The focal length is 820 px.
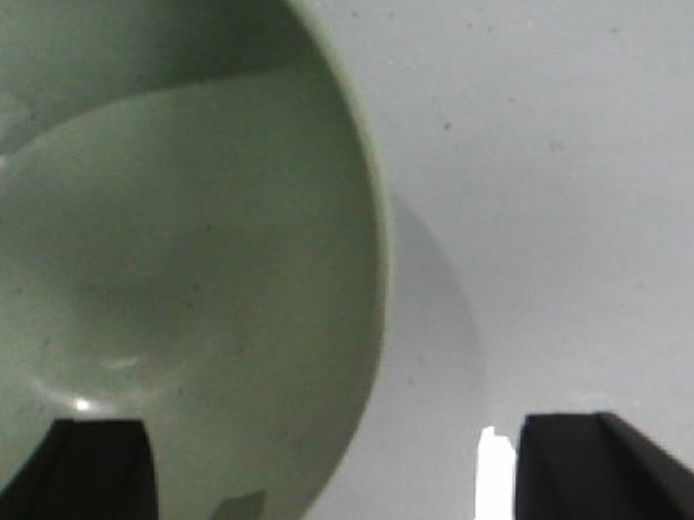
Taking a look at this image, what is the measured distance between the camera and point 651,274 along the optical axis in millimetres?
196

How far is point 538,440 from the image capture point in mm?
105

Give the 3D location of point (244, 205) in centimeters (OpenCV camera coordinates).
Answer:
(-2.5, -1.3, 19.5)

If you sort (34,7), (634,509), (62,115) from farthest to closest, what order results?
1. (62,115)
2. (34,7)
3. (634,509)

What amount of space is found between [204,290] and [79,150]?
4.6 cm

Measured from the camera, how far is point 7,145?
197mm

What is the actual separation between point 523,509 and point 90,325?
12.5 cm

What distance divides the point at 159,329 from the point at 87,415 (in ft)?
0.091

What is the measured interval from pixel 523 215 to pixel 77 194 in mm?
108

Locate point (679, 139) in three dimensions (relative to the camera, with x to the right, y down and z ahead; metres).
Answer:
(0.077, -0.028, 0.195)

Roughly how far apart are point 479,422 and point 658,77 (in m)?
0.091

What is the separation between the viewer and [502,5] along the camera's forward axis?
0.196 m

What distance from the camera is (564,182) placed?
19.6 cm

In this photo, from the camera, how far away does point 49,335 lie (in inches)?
7.84

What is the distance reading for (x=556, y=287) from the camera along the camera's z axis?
197 mm

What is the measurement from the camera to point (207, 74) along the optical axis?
19.4 cm

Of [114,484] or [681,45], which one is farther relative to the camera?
[681,45]

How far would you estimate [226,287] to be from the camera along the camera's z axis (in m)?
0.197

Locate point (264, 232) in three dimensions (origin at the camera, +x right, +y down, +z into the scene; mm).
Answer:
(-20, -7, 195)

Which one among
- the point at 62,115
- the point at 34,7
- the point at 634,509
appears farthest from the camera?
the point at 62,115

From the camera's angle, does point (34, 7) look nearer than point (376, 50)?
Yes
